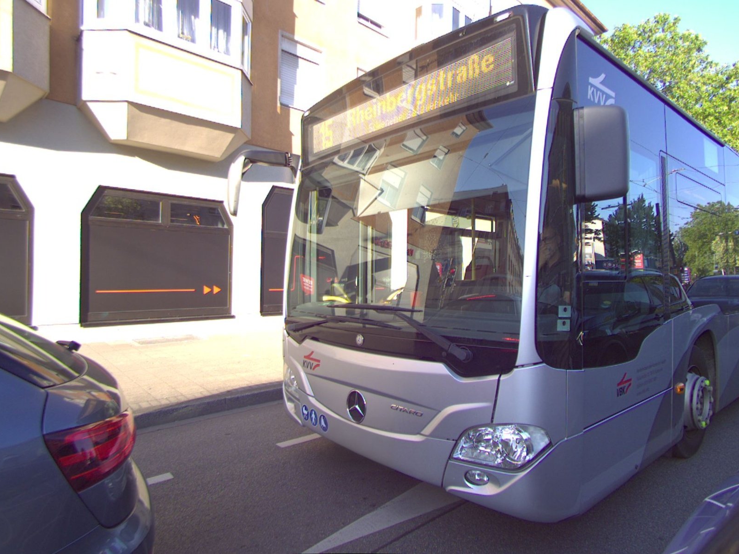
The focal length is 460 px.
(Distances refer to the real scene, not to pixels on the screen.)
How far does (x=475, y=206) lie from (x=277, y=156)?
288 cm

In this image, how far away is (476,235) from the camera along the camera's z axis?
15.3 ft

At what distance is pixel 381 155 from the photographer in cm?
329

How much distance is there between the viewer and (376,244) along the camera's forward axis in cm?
473

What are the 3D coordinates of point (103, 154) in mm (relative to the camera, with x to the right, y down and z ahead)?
(-4816, -2128, 8099)

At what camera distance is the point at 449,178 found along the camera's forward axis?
2.95 meters

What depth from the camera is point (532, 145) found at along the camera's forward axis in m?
2.43

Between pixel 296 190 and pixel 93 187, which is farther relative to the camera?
pixel 93 187

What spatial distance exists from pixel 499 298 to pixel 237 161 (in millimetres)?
2474

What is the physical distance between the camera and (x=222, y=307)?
388 inches

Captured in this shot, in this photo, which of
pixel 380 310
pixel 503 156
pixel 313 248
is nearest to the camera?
pixel 503 156

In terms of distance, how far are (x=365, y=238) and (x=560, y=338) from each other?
7.77ft

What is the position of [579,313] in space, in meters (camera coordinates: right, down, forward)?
(1.41, 0.23, 3.15)

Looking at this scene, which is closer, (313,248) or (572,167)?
(572,167)

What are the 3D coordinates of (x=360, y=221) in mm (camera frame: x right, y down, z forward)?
(-94, -553, 4738)

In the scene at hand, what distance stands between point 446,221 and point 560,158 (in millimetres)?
1589

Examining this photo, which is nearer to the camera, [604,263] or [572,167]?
[572,167]

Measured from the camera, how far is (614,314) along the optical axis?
3274 mm

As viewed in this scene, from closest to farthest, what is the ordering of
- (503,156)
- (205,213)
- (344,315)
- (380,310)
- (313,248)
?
(503,156) → (380,310) → (344,315) → (313,248) → (205,213)

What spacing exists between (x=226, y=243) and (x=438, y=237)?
7.15 meters

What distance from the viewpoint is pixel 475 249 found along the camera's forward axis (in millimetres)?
4696

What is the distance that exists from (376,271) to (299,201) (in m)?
1.15

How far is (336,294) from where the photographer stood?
14.5 ft
